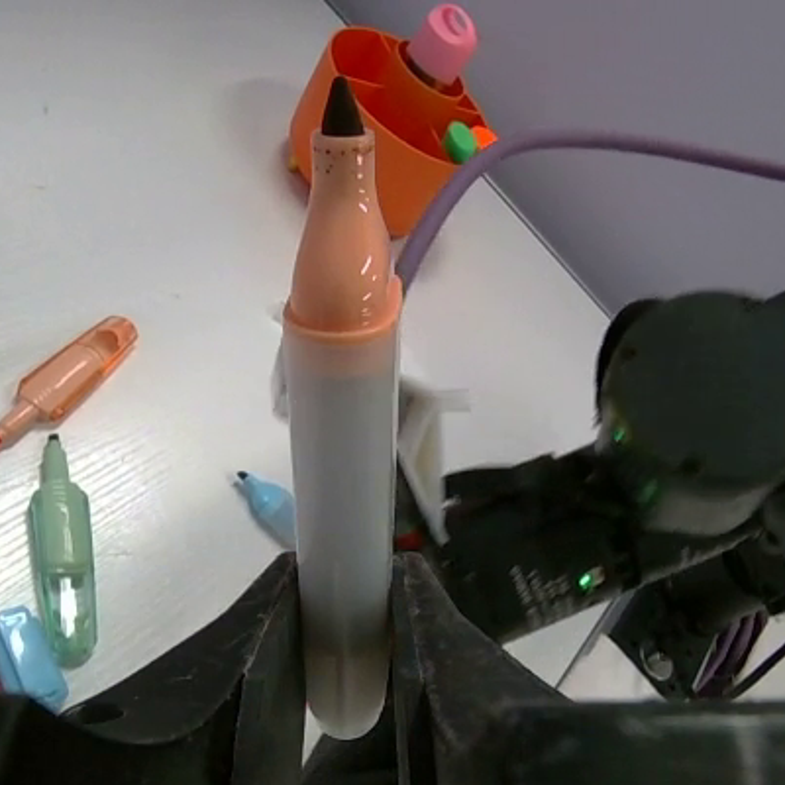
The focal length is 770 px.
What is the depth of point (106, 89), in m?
0.550
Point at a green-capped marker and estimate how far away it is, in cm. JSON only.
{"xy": [63, 554], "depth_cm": 35.7}
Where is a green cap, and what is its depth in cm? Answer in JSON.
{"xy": [456, 132], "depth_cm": 55.6}
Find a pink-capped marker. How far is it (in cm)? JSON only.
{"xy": [442, 48], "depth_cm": 54.1}
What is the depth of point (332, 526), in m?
0.110
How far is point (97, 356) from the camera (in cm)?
42.1
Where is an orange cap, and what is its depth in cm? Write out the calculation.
Pixel: (63, 381)
Edges: (41, 364), (77, 403)
Apparent size = sqrt((77 - 41)^2 + (403 - 364)^2) = 53 px
Real size: about 2.7 cm
Distance from the camera = focal length * real size / apparent size = 770 * 2.7 / 53 = 39.2 cm
